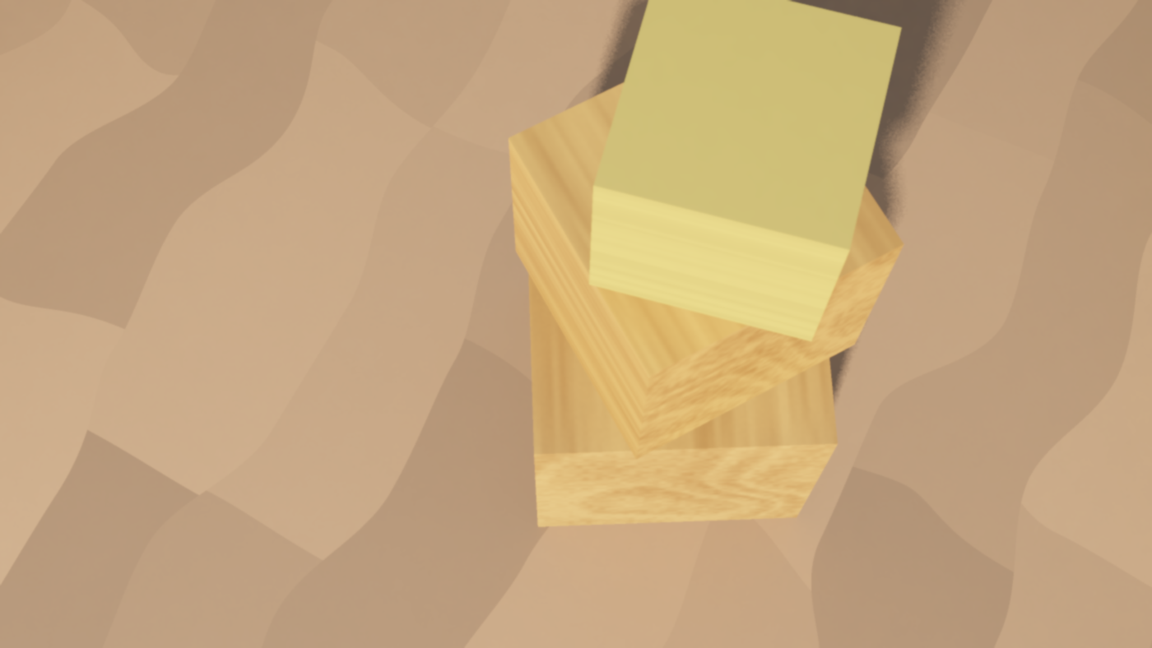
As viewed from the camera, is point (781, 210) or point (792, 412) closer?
point (781, 210)

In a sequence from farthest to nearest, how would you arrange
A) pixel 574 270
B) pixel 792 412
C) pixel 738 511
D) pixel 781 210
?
pixel 738 511, pixel 792 412, pixel 574 270, pixel 781 210

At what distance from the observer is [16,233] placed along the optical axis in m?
0.297

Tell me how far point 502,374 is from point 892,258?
96mm

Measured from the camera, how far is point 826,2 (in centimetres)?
31.6

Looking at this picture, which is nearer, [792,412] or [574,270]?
[574,270]

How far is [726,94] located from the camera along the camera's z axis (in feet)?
0.601

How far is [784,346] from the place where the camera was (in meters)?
0.223

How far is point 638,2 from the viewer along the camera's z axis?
1.036ft

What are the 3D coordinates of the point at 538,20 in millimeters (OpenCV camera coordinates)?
(-7, -59, 314)

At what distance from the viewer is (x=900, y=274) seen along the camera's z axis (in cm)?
29.6

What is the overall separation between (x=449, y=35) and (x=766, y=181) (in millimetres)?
146

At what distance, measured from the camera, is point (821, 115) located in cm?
18.2

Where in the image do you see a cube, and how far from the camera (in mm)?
[740,159], 180 mm

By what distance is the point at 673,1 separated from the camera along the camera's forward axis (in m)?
0.187

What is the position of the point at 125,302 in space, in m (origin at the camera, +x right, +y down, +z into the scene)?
(-0.081, -0.004, 0.293)

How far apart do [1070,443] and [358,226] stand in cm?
13.3
